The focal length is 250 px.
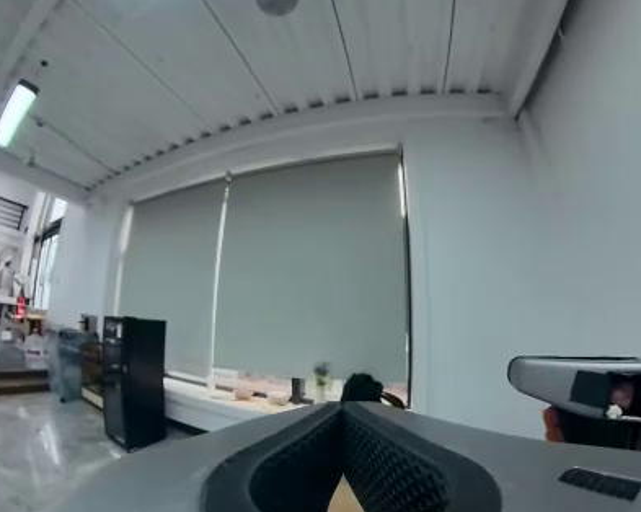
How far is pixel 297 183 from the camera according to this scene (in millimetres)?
2226

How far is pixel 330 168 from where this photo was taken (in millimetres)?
2166

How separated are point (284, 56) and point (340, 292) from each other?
5.903 ft

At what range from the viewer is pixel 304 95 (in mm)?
1910

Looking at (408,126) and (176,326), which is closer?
(408,126)

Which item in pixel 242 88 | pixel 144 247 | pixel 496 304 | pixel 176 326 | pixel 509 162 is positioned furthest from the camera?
pixel 144 247

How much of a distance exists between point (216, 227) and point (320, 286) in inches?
49.77

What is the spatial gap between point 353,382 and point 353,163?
1772 millimetres

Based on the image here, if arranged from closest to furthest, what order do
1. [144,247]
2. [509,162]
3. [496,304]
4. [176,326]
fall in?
[496,304]
[509,162]
[176,326]
[144,247]

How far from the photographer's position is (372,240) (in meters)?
1.898

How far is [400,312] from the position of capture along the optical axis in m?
1.708

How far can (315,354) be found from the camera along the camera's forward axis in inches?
71.22

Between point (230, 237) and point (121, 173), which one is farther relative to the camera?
point (121, 173)

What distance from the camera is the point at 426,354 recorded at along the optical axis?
140.6 centimetres

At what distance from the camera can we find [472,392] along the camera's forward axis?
4.114ft

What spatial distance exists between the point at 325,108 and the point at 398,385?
232.1 centimetres

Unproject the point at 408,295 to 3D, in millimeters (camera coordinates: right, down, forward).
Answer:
(645, 288, 1718)

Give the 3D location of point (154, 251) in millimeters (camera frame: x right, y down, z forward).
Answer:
(-1948, -80, 2634)

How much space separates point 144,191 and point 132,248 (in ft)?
2.398

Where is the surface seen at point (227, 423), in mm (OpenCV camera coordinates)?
(-770, 1320, 1665)

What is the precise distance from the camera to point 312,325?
1.873 m

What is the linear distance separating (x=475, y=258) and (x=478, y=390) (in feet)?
2.860

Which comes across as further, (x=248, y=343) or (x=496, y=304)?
(x=248, y=343)
